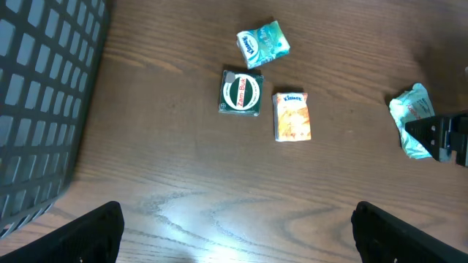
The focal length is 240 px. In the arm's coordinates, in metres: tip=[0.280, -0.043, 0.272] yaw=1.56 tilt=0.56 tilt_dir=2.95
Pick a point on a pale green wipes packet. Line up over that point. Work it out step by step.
Pale green wipes packet: at (412, 106)
Going straight down, the gripper lands at: (214, 170)
Offset right in the picture ≈ 0.325 m
Offset up in the picture ≈ 0.107 m
Picture right, in the arm's axes = (cos(yaw), sin(yaw)) = (cos(1.56), sin(1.56)) = (0.011, 1.000)
Picture up, in the arm's axes = (-sin(yaw), cos(yaw)) = (-1.000, 0.011)
Move = offset right * picture right + offset up * picture up = 0.325 * (0.011, 1.000) + 0.107 * (-1.000, 0.011) = (-0.103, 0.326) m
Goal = tip + move = (0.280, -0.043) + (-0.103, 0.326) = (0.177, 0.283) m
Distance to move = sqrt((-0.103)^2 + 0.326^2) = 0.342 m
Lined up already (within 0.02 m)? 0.342 >= 0.02, so no
